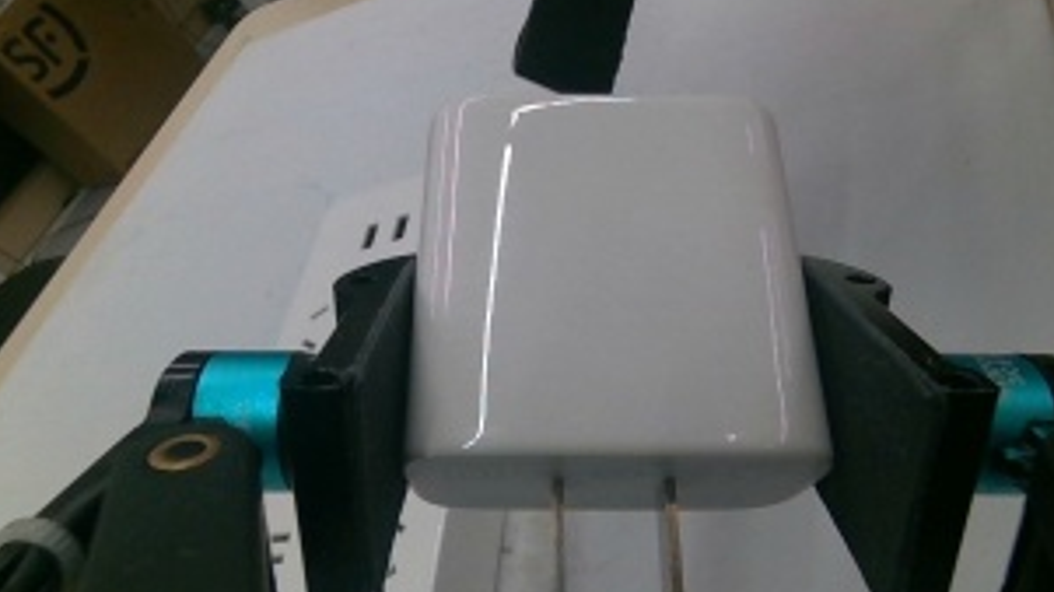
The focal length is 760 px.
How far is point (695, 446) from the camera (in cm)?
8.5
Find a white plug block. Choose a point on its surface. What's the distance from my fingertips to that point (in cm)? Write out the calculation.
Where the fingertips would meet: pixel (600, 358), depth ≈ 11.4 cm
White plug block: pixel (614, 373), depth ≈ 8.9 cm
Ahead = object depth - fingertip depth = 8.9 - 11.4 = -2.5 cm
Right of the fingertips ≈ 0.0 cm
Down from the fingertips ≈ 0.0 cm
Total distance = √(ahead² + right² + down²) = √((-2.5)² + 0.0² + 0.0²) = 2.5 cm
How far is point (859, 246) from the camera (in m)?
0.227
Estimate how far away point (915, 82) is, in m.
0.257
